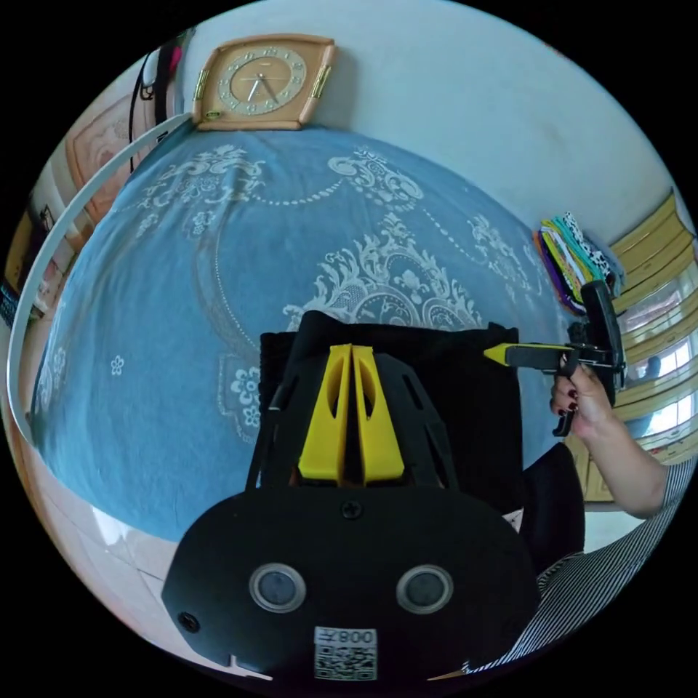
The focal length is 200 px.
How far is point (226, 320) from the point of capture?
10.67 inches

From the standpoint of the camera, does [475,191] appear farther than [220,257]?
Yes

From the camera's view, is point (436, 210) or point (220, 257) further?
point (436, 210)

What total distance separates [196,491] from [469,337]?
1.667 feet

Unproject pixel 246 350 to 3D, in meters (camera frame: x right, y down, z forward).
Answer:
(-0.149, -0.009, 0.269)

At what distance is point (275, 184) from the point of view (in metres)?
0.376

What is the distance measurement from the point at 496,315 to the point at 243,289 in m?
0.608

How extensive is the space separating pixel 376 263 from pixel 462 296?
234 millimetres

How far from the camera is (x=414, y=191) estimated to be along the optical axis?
0.535 m

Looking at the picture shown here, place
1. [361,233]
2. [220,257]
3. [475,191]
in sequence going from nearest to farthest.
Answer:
1. [220,257]
2. [361,233]
3. [475,191]

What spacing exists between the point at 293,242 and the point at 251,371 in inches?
9.96

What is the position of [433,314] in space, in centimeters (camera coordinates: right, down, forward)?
(17.0, -8.8, 40.3)

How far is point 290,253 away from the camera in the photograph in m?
0.337

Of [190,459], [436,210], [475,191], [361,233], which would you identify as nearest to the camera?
[190,459]

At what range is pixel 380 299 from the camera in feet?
1.208

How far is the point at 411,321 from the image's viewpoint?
1.243ft

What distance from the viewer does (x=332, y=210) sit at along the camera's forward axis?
0.400m

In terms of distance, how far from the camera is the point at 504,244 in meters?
0.661

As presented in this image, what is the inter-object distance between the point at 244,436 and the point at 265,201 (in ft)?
1.524

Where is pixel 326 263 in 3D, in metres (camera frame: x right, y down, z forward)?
(-0.046, -0.171, 0.354)

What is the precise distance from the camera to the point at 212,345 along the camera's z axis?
0.835 feet

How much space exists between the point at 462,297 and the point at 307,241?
37.6cm

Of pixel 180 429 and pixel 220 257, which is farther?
pixel 220 257
